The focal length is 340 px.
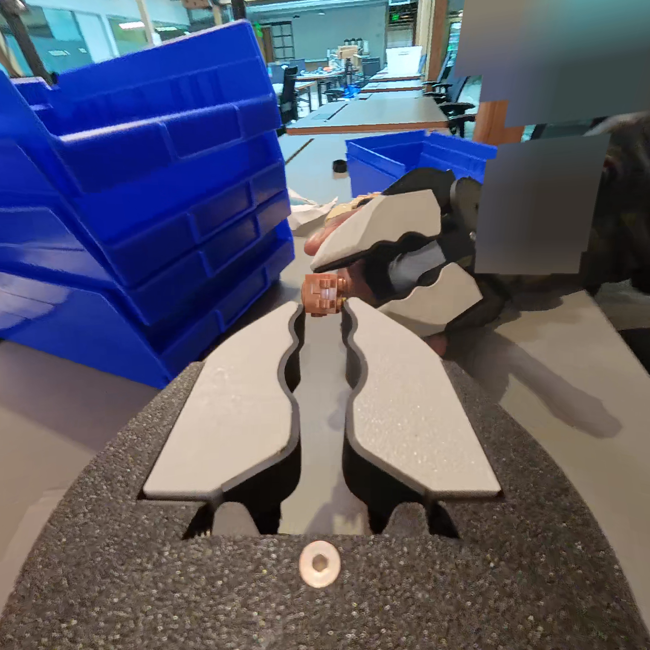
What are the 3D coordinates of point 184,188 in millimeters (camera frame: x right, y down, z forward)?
(-92, -90, 226)

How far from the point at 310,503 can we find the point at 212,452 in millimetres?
148

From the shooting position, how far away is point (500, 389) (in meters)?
0.254

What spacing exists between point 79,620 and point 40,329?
315 millimetres

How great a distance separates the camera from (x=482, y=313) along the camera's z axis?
190 millimetres

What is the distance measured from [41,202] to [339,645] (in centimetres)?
22.1

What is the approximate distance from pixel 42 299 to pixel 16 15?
60.4 cm

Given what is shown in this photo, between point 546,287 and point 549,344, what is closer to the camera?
point 549,344

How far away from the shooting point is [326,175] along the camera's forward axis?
1.038m

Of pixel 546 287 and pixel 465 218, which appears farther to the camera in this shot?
pixel 546 287

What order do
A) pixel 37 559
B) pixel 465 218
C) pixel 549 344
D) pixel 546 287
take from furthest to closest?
pixel 546 287 → pixel 549 344 → pixel 465 218 → pixel 37 559

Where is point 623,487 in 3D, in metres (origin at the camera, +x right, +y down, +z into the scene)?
(0.168, 0.091, 0.192)

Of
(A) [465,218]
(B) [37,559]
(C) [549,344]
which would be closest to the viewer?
(B) [37,559]

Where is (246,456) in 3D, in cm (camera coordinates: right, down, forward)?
(-1.6, 2.7, 6.9)

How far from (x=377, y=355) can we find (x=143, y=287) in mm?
167

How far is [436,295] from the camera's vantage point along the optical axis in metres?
0.172

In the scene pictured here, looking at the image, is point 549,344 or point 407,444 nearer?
point 407,444

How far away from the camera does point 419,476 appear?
6.5 centimetres

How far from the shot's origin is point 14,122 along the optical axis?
150 millimetres

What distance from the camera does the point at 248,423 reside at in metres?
0.076

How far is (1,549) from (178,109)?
363 millimetres

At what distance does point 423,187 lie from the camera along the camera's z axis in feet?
0.628

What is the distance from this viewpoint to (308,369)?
0.284 meters
